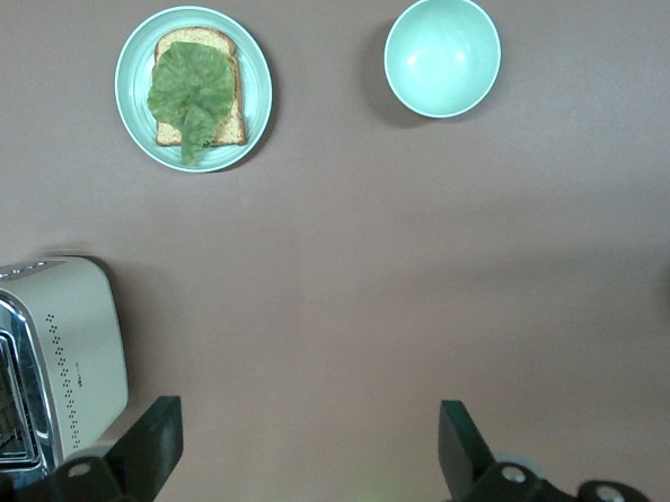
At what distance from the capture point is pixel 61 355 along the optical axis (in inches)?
19.51

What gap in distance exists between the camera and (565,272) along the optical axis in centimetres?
60.5

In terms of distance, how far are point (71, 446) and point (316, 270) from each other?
1.194 feet

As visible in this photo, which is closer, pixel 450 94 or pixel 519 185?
pixel 450 94

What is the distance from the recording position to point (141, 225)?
609mm

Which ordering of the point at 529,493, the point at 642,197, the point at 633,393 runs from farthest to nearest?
the point at 633,393 → the point at 642,197 → the point at 529,493

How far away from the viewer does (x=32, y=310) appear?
0.467 metres

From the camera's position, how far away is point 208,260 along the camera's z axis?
61.7 centimetres

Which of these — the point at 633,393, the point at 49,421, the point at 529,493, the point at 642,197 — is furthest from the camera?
the point at 633,393

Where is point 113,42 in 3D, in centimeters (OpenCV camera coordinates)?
(-28.6, -26.9, 56.6)

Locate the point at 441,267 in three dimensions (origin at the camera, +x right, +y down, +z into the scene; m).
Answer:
(0.149, 0.024, 0.609)

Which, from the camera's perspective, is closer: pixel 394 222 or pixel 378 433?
pixel 394 222

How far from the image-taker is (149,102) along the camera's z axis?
550 mm

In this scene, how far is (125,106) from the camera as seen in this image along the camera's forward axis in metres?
0.562

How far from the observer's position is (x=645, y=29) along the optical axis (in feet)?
1.796

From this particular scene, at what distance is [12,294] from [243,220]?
27.3 cm

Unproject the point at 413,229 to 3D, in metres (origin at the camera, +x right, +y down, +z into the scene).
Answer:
(0.108, -0.029, 0.600)

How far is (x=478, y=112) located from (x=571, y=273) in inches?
10.19

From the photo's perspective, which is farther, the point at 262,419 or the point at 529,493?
the point at 262,419

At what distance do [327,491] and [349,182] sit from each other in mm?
482

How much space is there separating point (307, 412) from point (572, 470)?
421 millimetres

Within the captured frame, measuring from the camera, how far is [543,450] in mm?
657
